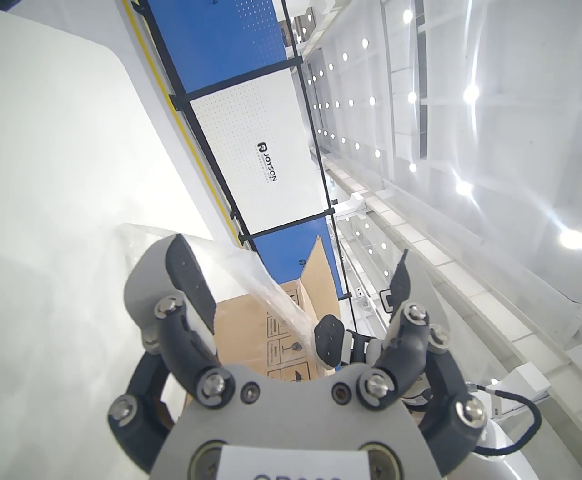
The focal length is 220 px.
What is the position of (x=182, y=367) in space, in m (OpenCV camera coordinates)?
(-0.035, 0.038, 0.064)

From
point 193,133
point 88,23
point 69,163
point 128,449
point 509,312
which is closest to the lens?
point 128,449

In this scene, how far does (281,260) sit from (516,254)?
6.690 meters

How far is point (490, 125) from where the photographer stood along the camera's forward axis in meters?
5.090

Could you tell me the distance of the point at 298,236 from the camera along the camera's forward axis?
8.775 ft

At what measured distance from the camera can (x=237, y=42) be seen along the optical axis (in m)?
1.675

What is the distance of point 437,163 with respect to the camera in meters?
6.893

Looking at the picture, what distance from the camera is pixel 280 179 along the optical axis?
2.307 metres

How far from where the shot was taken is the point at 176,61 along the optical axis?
66.80 inches

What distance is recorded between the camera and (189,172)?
71.41 inches

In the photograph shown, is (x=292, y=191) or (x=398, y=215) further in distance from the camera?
(x=398, y=215)

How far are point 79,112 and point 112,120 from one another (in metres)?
0.048

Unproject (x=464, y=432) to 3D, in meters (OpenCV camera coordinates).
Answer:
(0.047, 0.054, 0.055)

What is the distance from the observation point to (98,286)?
0.630 ft

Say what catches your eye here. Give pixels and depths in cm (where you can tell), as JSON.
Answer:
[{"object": "bag", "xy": [259, 277]}, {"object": "box", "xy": [243, 330], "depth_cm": 30.2}]

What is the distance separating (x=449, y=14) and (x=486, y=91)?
218.9 centimetres

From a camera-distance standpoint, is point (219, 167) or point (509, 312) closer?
point (219, 167)

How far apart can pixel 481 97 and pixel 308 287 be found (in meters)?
7.422
